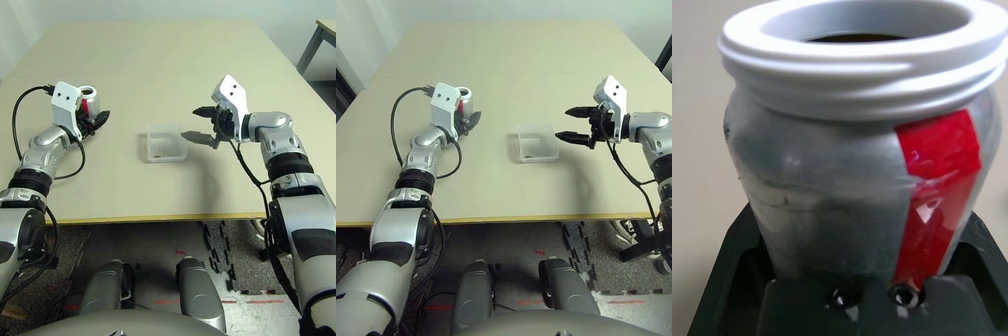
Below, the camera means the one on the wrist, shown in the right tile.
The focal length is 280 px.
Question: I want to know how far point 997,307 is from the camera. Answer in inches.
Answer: 3

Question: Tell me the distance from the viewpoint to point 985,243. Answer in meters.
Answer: 0.08

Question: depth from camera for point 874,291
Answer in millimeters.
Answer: 60

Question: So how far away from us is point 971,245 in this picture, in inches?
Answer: 3

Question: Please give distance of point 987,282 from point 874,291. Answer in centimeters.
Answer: 3

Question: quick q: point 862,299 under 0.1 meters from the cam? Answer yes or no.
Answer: yes

